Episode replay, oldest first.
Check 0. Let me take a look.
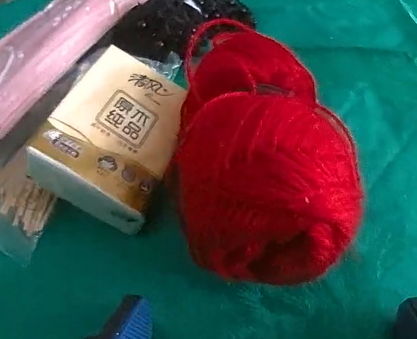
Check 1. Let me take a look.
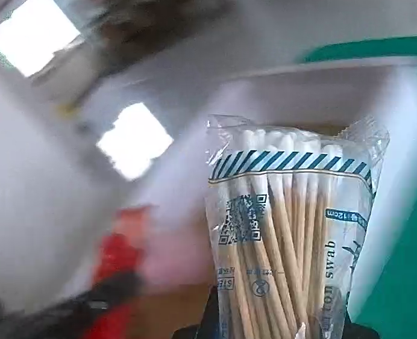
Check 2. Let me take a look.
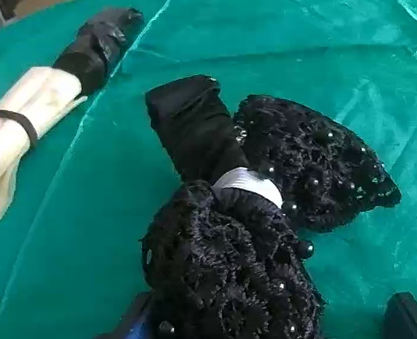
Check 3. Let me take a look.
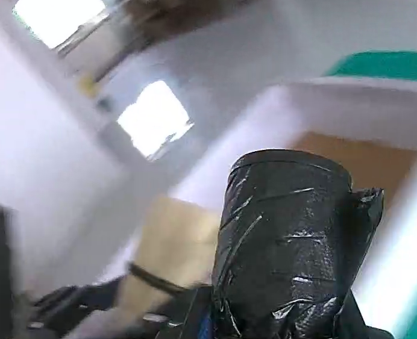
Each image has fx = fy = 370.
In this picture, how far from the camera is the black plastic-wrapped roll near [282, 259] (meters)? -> 0.109
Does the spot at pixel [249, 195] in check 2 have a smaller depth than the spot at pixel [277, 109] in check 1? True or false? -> true
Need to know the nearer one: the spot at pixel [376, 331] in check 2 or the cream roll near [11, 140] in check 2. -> spot at pixel [376, 331] in check 2
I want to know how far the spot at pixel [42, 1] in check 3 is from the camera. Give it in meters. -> 4.265
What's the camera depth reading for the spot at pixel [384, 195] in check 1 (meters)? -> 0.353
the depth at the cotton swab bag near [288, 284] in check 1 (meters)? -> 0.100
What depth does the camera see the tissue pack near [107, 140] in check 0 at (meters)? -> 0.140
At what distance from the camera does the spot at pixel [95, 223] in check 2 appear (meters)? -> 0.168
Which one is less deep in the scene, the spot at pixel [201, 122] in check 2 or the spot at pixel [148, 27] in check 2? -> spot at pixel [201, 122] in check 2
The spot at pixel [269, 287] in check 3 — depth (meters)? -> 0.106
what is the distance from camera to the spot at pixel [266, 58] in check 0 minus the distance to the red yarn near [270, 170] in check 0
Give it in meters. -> 0.044
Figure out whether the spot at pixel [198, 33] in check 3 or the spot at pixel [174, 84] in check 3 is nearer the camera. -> spot at pixel [174, 84] in check 3
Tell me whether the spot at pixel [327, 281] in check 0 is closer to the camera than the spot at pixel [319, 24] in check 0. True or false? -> true
